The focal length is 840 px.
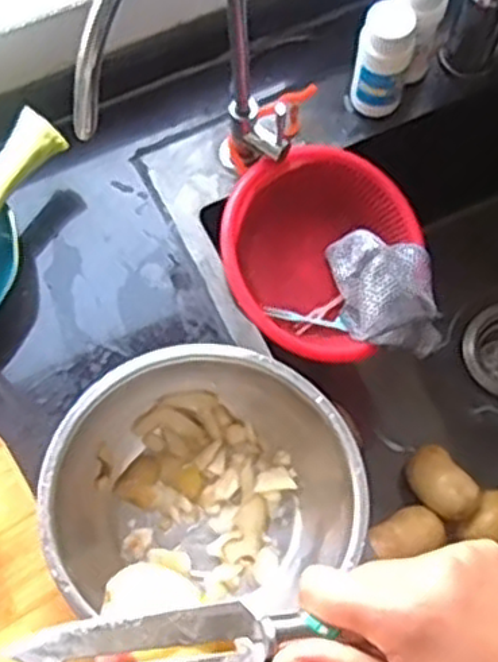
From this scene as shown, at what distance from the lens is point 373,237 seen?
0.67m

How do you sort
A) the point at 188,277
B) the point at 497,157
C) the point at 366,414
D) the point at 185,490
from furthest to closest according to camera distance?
the point at 366,414
the point at 497,157
the point at 188,277
the point at 185,490

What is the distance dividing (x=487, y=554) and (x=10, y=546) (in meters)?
0.34

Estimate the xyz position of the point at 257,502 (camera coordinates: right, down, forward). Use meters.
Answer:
(0.006, 0.122, 0.587)

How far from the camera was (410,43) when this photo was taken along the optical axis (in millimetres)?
667

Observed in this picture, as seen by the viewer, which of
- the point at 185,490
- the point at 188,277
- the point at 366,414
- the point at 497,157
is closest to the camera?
the point at 185,490

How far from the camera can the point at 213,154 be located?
70.7cm

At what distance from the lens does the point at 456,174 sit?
105.6 cm

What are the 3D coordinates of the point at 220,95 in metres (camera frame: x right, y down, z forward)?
(-0.024, -0.196, 0.724)

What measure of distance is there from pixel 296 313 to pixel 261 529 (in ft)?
0.66

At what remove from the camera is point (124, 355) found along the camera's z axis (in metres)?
0.64

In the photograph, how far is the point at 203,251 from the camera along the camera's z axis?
0.67 m

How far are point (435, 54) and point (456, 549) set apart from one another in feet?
1.66

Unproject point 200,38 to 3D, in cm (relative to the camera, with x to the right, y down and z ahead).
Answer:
(-4.0, -23.8, 71.2)

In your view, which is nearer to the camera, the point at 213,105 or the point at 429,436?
the point at 213,105

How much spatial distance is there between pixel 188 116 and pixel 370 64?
0.512 feet

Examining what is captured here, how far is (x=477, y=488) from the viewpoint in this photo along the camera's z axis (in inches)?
28.94

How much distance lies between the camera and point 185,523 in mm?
585

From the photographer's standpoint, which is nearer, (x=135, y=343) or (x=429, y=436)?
(x=135, y=343)

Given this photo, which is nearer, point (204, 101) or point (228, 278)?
point (228, 278)

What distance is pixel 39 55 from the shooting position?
0.67 meters

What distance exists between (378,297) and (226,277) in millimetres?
120

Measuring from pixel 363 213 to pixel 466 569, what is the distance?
1.378 ft
